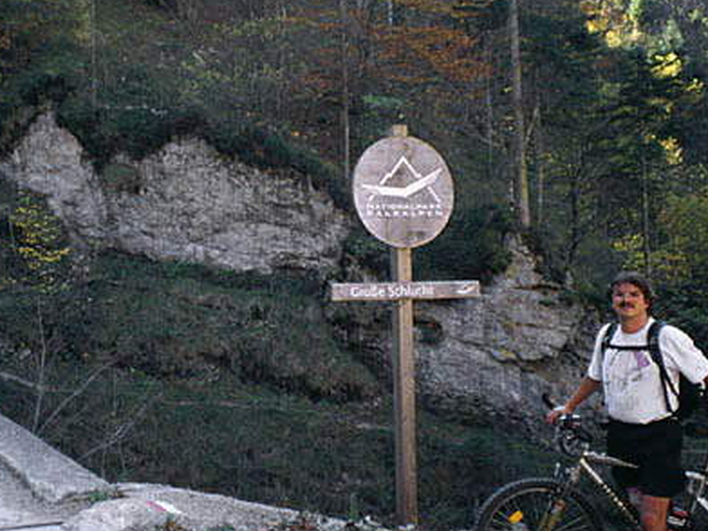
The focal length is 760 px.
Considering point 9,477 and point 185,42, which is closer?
point 9,477

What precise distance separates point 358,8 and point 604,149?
1214 centimetres

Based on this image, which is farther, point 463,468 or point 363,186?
point 463,468

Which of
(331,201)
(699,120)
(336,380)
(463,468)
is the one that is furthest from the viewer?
(699,120)

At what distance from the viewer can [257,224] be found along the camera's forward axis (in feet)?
79.6

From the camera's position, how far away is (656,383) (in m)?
4.45

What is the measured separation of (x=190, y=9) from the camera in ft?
96.3

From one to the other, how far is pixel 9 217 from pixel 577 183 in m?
20.7

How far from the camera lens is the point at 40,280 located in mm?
19548

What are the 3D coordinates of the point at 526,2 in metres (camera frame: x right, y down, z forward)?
(5.39, -8.36, 24.60)

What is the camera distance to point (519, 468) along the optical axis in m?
16.5

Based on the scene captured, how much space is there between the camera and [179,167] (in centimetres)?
2414

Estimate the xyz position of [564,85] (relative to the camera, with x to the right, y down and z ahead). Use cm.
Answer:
(728, -637, 2768)

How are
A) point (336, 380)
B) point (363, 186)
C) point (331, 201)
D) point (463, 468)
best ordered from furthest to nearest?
point (331, 201), point (336, 380), point (463, 468), point (363, 186)

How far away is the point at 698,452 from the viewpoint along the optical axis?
56.7 ft

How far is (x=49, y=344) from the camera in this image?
17.7 metres

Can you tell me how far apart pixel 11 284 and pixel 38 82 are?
7.52 m

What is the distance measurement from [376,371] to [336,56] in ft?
33.2

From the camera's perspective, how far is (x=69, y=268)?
68.4 ft

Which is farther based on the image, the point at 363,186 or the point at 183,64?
the point at 183,64

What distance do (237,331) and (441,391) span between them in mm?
5926

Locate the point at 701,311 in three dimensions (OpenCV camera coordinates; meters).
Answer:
(12.91, 1.64, 31.10)

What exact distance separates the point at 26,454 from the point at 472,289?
441cm
